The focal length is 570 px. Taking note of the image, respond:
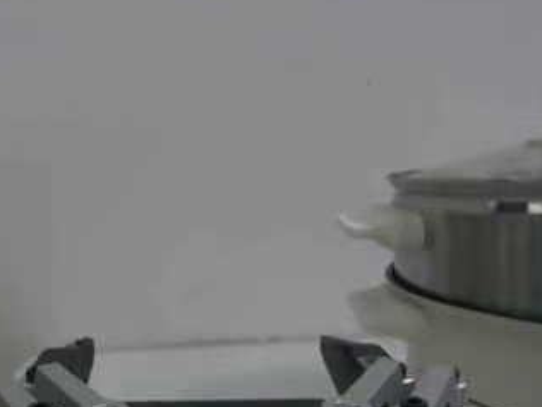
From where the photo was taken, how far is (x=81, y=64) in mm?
684

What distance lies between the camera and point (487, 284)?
32.1 centimetres

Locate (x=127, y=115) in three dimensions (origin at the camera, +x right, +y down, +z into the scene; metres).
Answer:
(-0.181, -0.110, 0.695)

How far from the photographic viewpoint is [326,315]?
74.3cm

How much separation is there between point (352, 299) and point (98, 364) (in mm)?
368

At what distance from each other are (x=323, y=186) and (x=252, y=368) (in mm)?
242

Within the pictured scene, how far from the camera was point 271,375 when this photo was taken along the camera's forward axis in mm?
618

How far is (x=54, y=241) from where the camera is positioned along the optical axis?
27.15 inches

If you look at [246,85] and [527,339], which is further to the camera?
[246,85]

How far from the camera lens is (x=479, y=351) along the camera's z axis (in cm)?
32.9

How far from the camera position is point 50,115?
0.682m

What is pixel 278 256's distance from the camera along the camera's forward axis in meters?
0.730

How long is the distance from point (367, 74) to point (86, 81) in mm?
351

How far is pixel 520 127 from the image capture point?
755 mm

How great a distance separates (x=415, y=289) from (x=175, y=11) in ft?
1.591

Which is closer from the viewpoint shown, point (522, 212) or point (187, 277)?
point (522, 212)

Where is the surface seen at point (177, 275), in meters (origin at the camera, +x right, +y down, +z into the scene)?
(-0.121, 0.092, 0.714)

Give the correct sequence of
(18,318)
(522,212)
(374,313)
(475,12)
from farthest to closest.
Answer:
(475,12) > (18,318) > (374,313) > (522,212)

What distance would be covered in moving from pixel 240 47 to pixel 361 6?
0.155 m

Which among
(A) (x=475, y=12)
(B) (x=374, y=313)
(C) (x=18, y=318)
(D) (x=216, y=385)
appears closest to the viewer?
(B) (x=374, y=313)

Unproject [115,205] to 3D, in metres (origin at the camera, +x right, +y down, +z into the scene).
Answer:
(-0.198, 0.002, 0.698)

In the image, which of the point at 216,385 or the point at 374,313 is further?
the point at 216,385

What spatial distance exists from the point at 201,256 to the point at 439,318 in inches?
16.30
